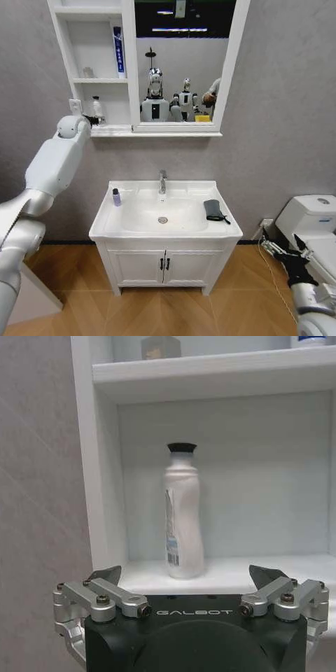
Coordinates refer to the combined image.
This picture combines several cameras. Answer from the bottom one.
In this image, the spot at pixel (260,483) is behind the spot at pixel (259,384) by roughly 6.0 cm.
In this image, the spot at pixel (148,496) is behind the black cap at (182,447) by roughly 7.5 cm.
In this image, the spot at pixel (141,520) is behind the spot at pixel (187,587) by roughly 8.6 cm.
